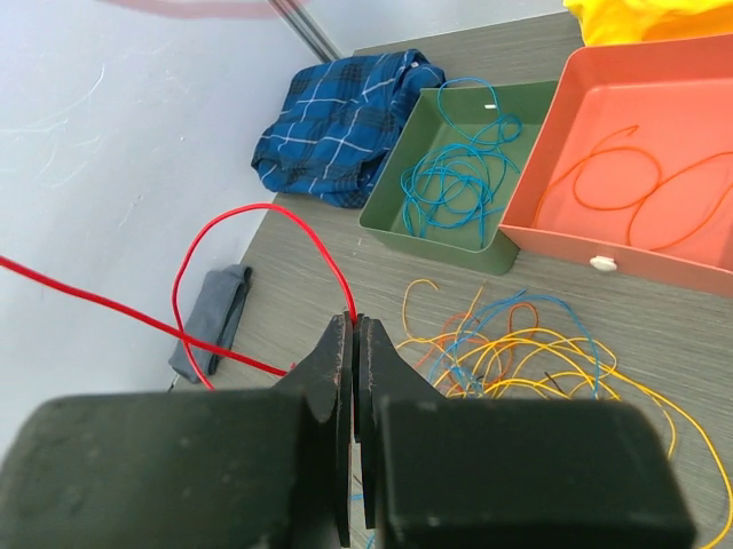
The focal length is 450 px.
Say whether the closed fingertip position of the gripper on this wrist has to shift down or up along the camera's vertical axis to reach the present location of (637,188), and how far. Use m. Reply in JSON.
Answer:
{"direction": "up", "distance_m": 0.098}

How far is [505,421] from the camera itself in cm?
3.3

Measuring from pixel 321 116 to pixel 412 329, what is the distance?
406 millimetres

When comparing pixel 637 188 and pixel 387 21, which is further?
pixel 387 21

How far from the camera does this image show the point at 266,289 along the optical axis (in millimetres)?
687

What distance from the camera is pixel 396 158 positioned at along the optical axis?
0.563 meters

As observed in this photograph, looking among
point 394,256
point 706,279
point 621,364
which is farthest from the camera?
point 394,256

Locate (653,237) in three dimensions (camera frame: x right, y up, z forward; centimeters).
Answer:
(24.9, 3.2, 38.8)

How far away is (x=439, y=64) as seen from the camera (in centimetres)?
67.2

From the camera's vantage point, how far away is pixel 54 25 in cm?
57.7

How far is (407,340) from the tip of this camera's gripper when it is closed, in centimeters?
36.0

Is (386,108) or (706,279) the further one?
(386,108)

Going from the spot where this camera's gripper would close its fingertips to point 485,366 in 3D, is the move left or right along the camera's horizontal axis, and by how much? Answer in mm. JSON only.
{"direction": "right", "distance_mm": 116}

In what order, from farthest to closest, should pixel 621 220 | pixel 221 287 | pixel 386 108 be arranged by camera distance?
pixel 221 287, pixel 386 108, pixel 621 220

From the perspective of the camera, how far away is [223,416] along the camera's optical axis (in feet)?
0.109

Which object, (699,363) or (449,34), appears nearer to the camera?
(699,363)

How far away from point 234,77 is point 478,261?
1.829 ft

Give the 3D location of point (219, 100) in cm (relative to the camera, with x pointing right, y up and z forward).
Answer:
(-25.0, 29.2, 74.8)

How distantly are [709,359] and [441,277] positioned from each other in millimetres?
254

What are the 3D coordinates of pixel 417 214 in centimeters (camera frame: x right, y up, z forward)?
(6.2, 7.5, 56.9)

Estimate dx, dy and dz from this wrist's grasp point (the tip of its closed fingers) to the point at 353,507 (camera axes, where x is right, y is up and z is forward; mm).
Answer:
(0, -22, -74)

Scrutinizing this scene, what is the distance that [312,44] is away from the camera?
32.94 inches

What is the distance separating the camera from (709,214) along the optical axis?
0.368 m

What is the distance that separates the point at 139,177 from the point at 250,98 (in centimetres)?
23.7

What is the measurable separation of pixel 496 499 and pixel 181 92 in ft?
2.620

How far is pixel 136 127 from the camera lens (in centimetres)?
67.1

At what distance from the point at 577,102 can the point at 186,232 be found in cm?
61.6
